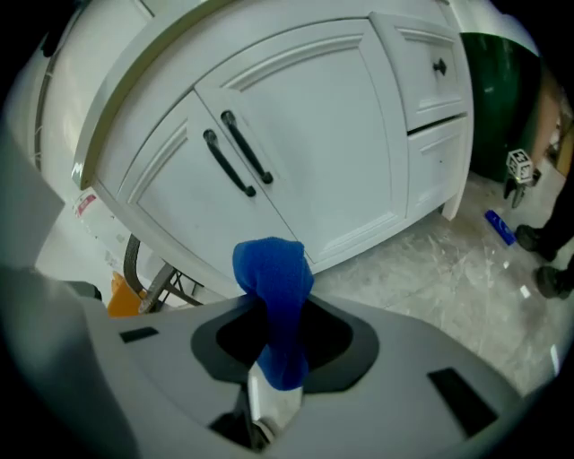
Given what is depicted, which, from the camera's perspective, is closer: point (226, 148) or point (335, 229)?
point (226, 148)

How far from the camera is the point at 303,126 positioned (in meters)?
0.173

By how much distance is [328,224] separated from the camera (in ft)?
0.985

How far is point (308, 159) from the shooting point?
0.206 metres

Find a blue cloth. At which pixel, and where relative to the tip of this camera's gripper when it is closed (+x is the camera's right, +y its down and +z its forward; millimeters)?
(273, 269), offset (-3, -26, -23)

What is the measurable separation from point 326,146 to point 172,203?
0.979 ft

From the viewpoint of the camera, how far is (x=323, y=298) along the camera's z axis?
86 mm

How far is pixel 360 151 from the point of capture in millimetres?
204

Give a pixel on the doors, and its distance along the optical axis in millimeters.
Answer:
[331,152], 203 millimeters

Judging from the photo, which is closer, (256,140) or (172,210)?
(256,140)

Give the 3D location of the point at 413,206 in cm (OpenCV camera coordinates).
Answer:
(34.9, -5.4, 29.8)

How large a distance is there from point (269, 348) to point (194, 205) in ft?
0.840

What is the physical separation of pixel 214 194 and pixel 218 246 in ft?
0.446

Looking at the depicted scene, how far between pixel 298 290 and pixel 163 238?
35.1 centimetres

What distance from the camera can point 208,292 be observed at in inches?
37.22

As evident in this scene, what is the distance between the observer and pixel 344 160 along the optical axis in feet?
0.695

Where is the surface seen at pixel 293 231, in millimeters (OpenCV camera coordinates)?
(12, 12, 298)

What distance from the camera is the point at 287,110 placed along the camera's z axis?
15.7 cm

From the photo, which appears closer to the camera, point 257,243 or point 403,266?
point 257,243
